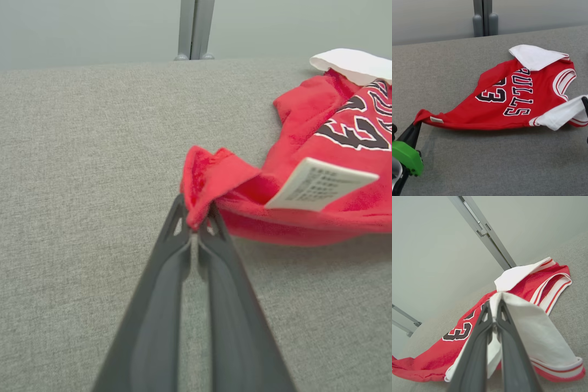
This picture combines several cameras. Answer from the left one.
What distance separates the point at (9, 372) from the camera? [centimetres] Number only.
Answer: 13.0
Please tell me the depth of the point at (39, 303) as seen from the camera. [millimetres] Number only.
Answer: 149
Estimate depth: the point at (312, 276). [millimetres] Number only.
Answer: 182
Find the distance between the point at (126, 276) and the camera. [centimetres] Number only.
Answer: 16.4
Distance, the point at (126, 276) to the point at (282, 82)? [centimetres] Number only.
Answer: 30.4
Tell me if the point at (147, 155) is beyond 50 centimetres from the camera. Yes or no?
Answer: No
